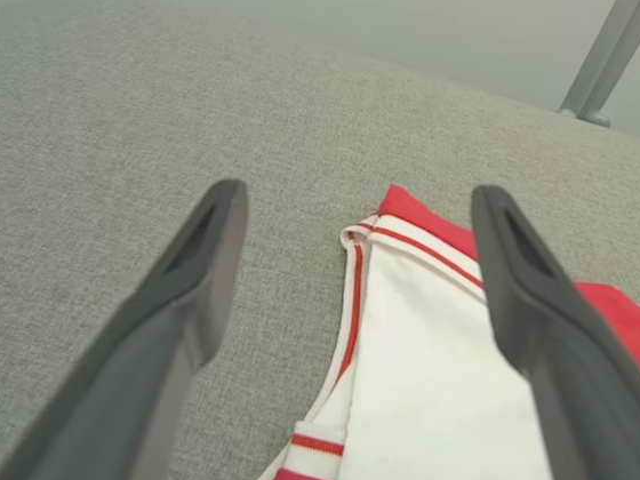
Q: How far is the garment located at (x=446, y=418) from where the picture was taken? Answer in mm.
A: 210 mm
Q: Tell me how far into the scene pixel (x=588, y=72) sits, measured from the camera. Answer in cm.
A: 72.7 cm
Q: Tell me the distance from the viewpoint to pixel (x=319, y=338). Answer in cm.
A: 24.0 cm
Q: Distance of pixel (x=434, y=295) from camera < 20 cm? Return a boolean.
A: false
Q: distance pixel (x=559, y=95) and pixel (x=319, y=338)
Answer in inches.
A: 26.0 in
